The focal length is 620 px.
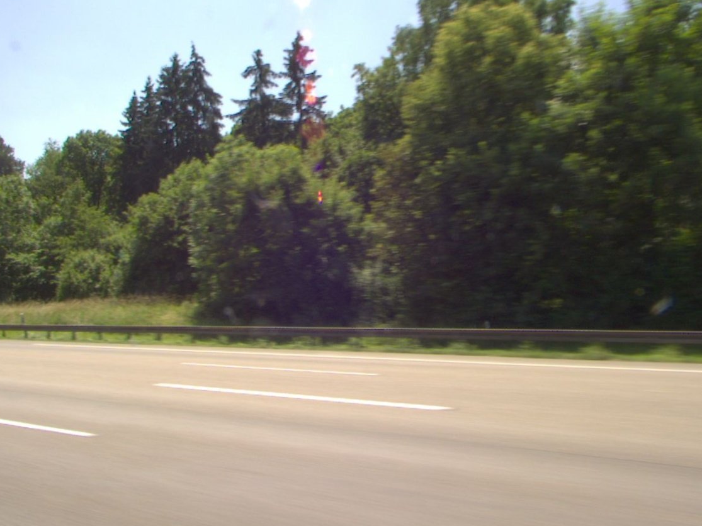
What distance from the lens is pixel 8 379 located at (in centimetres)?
1270

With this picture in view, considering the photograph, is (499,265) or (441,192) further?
(441,192)

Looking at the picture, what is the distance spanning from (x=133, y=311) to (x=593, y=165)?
25.3 m

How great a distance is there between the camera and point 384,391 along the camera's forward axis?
11145 mm

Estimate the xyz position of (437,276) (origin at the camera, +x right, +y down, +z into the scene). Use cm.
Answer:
(361, 57, 2596)

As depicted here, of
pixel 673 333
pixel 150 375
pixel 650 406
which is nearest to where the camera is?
pixel 650 406

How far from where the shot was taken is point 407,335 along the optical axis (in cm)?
2065

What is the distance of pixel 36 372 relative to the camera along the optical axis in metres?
14.2

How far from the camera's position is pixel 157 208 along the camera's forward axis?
44.3 meters

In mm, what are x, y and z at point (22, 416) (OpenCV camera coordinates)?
(-4635, 2070, 8404)

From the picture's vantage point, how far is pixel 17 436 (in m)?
7.01

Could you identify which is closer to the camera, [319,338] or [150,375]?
[150,375]

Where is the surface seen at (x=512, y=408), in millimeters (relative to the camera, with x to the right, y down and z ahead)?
(2414, 2102, 9236)

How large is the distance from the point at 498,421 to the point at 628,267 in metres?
17.7

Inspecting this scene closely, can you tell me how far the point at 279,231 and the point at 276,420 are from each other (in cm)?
2154

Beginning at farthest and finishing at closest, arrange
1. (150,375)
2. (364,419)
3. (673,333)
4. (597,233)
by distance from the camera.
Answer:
(597,233) → (673,333) → (150,375) → (364,419)

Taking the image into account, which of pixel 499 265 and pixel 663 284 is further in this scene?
pixel 499 265

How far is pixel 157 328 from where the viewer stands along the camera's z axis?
2644 centimetres

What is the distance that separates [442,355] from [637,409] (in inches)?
394

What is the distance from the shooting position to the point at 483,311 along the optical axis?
24.0 metres

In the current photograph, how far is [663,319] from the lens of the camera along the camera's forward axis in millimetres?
20769

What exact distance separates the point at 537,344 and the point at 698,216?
20.8ft

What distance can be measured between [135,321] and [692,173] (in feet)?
84.9
